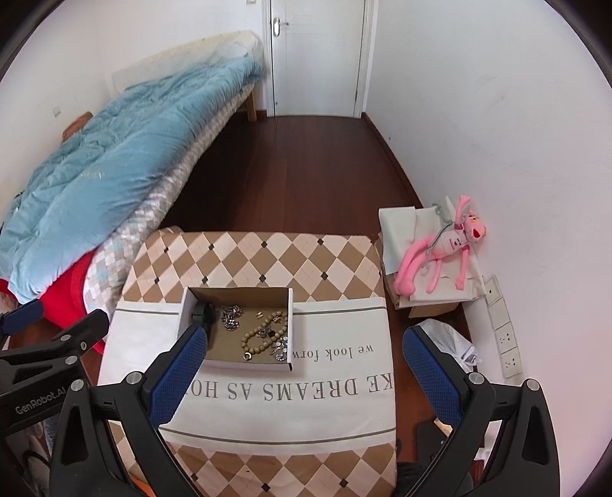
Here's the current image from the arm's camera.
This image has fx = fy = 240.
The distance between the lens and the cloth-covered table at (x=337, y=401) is thirty-three centimetres.
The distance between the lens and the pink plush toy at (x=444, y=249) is seventy-six centimetres.
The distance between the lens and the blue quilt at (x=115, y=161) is forty-seven centimetres.
